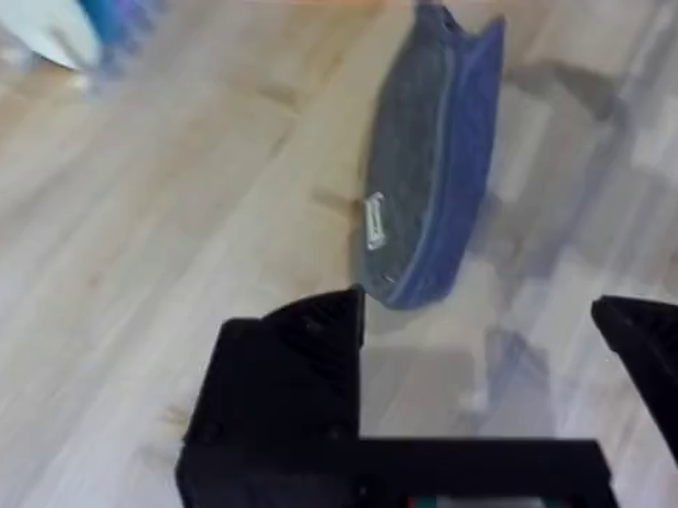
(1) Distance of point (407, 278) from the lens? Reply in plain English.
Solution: Point (407, 278) has a depth from the camera of 0.338 metres.
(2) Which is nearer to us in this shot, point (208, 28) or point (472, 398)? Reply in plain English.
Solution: Of point (208, 28) and point (472, 398), nearest the camera position is point (472, 398).
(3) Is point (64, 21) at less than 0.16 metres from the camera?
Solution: nope
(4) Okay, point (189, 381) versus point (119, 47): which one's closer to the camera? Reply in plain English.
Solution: In the depth comparison of point (189, 381) and point (119, 47), the closer one is point (189, 381).
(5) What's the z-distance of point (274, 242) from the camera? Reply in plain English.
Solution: Point (274, 242) appears at a camera distance of 0.397 metres.
